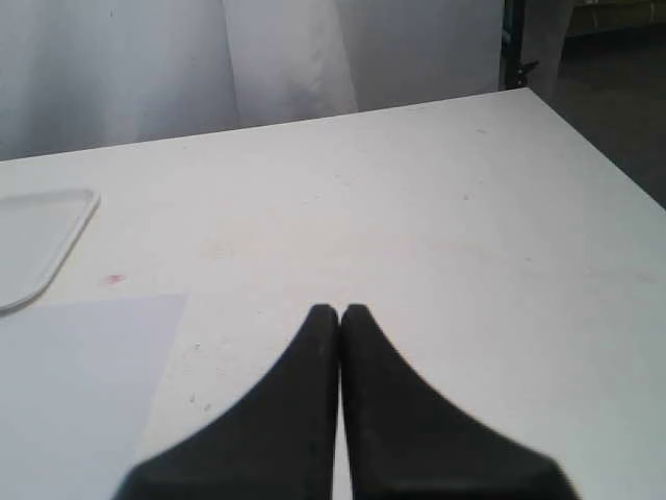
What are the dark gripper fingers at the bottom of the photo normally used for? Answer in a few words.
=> Grasping and holding objects
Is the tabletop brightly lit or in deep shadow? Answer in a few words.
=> Brightly lit
Is the point at column 73, row 385 nearer the camera than the surface at column 395, row 186 is?
=> yes
Judging by depth only, is the surface at column 558, row 445 nearer to the viewer than the surface at column 319, row 197?
=> yes
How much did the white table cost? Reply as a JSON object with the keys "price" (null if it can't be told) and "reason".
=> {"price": null, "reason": "The photo can't show what the table cost."}
